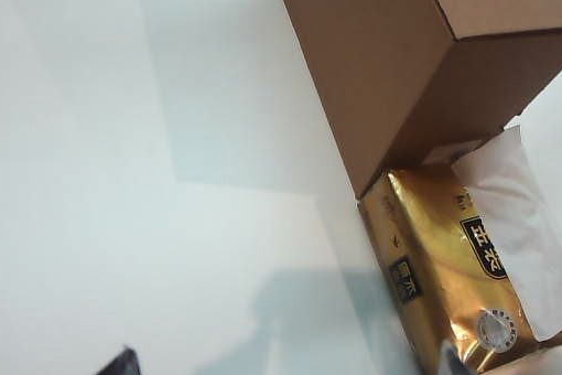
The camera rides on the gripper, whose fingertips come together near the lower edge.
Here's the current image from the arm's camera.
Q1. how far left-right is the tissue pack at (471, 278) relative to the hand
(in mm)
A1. It's 87 millimeters right.

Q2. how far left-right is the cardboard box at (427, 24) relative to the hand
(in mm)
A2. It's 52 millimeters right.

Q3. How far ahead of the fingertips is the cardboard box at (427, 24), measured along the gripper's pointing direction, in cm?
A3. 18.7 centimeters along the approach axis.

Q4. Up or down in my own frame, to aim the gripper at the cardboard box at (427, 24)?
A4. Go up.

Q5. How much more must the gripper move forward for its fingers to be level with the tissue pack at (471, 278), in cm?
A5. 16.4 centimeters along the approach axis.

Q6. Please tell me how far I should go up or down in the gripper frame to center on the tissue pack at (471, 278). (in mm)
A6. Move the gripper 122 millimeters down.

